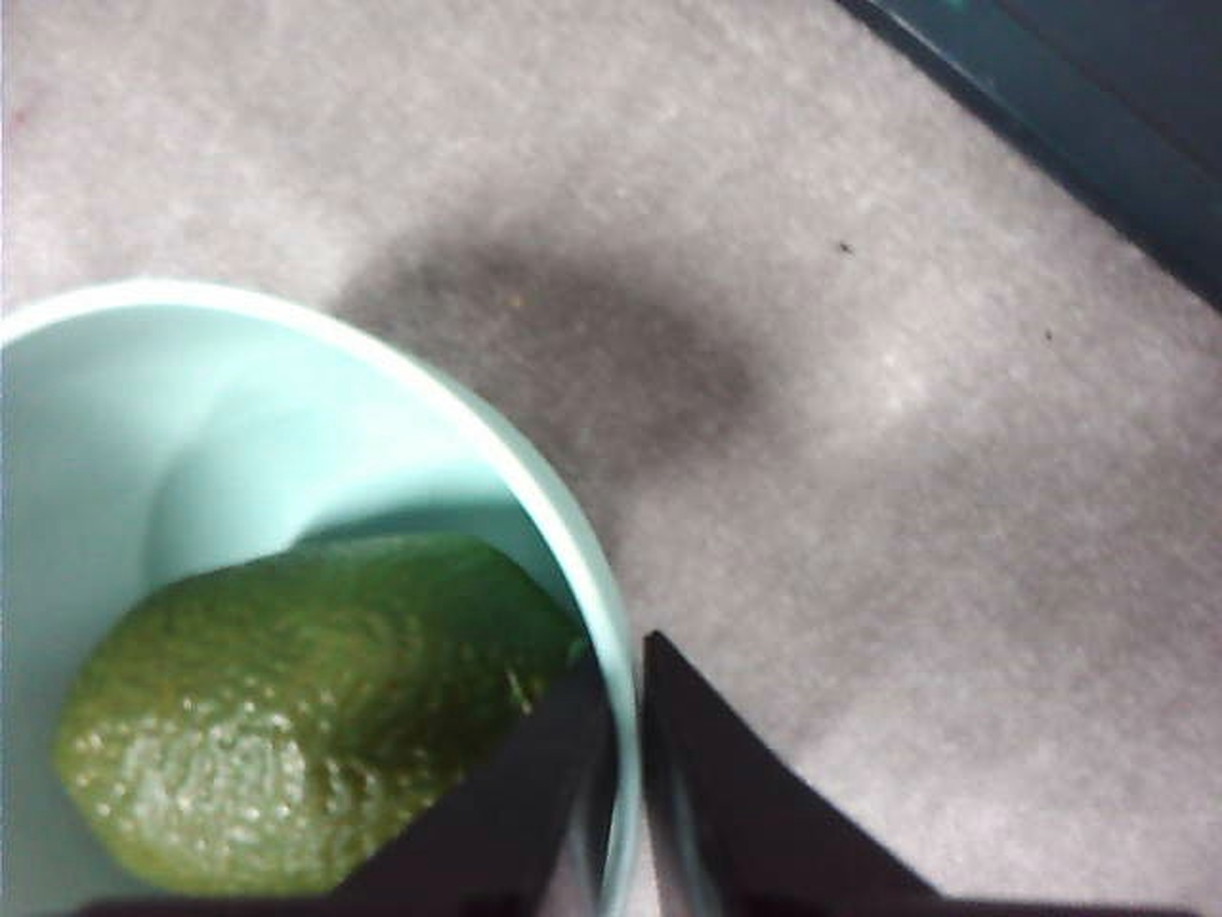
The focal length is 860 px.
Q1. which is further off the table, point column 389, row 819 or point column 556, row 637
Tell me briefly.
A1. Of point column 389, row 819 and point column 556, row 637, point column 389, row 819 is higher.

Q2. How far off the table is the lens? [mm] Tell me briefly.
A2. The lens's height over the table is 148 mm.

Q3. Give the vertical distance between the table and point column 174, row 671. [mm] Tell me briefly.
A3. Measured up from the table, point column 174, row 671 is at 49 mm.

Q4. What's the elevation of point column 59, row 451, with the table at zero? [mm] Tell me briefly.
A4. Point column 59, row 451 is 34 mm above the table.

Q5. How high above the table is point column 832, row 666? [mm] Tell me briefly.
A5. Point column 832, row 666 is 0 mm above the table.

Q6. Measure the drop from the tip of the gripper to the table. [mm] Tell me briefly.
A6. To bring its tips level with the table, the hand must descend 32 mm.

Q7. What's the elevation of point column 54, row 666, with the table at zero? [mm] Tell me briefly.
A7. Point column 54, row 666 is 33 mm above the table.

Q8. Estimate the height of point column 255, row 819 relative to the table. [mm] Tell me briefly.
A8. Point column 255, row 819 is 55 mm above the table.

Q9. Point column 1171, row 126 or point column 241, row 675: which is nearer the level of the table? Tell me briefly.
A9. The one that's lower is point column 1171, row 126.

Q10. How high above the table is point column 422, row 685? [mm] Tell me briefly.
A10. Point column 422, row 685 is 44 mm above the table.

